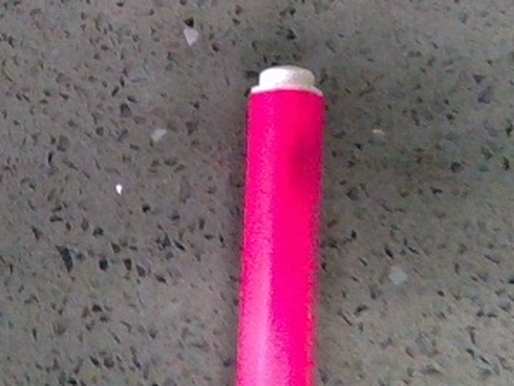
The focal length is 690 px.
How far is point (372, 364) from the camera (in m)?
0.138
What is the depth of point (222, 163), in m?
0.146
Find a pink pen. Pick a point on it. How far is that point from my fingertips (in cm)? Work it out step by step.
Where the fingertips would meet: pixel (228, 253), depth ≈ 10.0 cm
Pink pen: pixel (274, 383), depth ≈ 12.7 cm
Ahead = object depth − fingertip depth = 12.7 − 10.0 = 2.7 cm
Right of the fingertips ≈ 1.1 cm
Down from the fingertips ≈ 3.0 cm
Distance = √(ahead² + right² + down²) = √(2.7² + 1.1² + 3.0²) = 4.2 cm
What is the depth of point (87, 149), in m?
0.149
